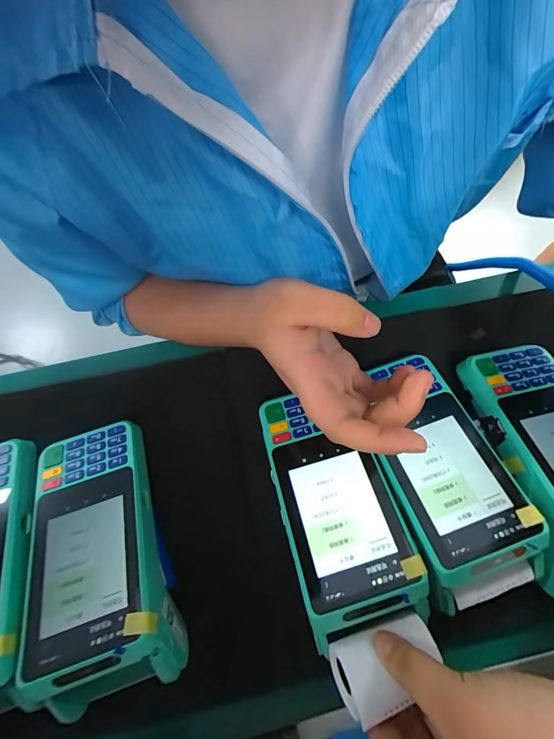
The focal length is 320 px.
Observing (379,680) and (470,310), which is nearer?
(379,680)

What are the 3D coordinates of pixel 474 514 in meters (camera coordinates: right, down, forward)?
(0.126, 0.092, 0.208)

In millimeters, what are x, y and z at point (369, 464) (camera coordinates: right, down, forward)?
(65, 66, 230)

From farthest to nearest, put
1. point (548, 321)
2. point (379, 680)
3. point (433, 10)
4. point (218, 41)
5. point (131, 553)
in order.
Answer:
point (548, 321)
point (131, 553)
point (379, 680)
point (218, 41)
point (433, 10)

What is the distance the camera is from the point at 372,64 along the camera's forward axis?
12.7 cm

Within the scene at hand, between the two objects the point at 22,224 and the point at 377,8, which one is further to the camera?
the point at 22,224

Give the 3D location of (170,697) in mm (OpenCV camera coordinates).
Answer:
(-72, 221, 227)

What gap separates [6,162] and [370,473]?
0.888 ft

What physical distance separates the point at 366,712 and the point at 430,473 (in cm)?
13.2

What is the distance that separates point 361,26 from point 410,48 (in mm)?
25

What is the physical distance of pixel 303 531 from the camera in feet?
0.697

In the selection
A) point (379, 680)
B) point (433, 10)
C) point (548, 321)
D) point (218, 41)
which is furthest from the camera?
point (548, 321)

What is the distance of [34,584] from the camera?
0.208 meters

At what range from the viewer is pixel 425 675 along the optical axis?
158mm

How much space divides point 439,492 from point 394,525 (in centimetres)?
3.8

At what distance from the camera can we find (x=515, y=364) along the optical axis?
0.257 metres

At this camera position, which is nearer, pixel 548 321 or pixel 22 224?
pixel 22 224

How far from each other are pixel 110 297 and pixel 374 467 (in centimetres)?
27.1

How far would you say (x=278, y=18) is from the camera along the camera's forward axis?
12.7 centimetres

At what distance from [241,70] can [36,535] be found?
296mm

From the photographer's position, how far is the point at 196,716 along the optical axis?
22.5cm

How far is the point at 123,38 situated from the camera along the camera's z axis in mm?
117

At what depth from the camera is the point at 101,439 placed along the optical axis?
253mm
